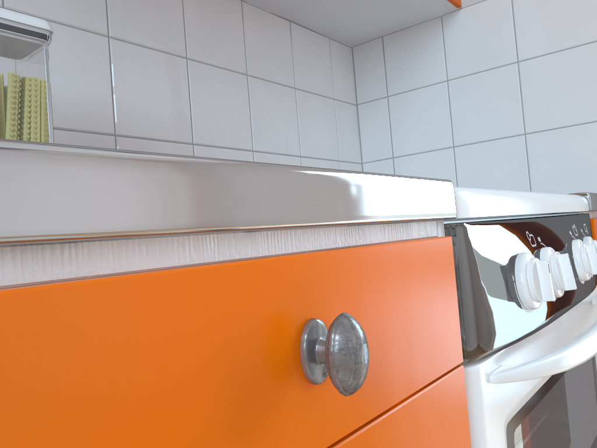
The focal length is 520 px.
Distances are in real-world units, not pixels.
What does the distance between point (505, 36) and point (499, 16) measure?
57 mm

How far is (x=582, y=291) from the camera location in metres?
0.72

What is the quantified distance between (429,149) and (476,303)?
110 centimetres

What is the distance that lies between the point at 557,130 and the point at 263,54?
29.6 inches

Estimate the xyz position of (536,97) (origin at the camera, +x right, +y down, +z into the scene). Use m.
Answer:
(0.64, -0.30, 1.30)

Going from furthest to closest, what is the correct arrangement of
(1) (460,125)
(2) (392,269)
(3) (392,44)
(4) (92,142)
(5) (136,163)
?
(3) (392,44) → (1) (460,125) → (4) (92,142) → (2) (392,269) → (5) (136,163)

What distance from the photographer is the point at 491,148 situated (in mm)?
1370

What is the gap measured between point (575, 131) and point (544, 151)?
0.27 feet

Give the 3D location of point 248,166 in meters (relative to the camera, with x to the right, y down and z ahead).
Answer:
(-0.02, -0.02, 0.25)

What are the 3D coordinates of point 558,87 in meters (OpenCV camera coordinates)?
(0.67, -0.32, 1.27)

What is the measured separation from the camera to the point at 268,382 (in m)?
0.24

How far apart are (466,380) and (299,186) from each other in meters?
0.27

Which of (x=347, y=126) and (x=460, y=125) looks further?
(x=347, y=126)

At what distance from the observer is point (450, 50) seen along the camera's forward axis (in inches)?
56.5

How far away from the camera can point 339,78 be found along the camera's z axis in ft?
5.16

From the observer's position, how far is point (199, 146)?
1115mm

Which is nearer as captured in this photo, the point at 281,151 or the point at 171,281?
the point at 171,281

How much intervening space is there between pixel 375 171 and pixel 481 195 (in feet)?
3.64

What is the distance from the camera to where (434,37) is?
4.80 ft

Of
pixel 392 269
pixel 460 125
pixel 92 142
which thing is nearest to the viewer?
pixel 392 269

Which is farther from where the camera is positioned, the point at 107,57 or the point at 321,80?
the point at 321,80

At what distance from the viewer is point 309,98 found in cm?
144

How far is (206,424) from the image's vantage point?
213 mm
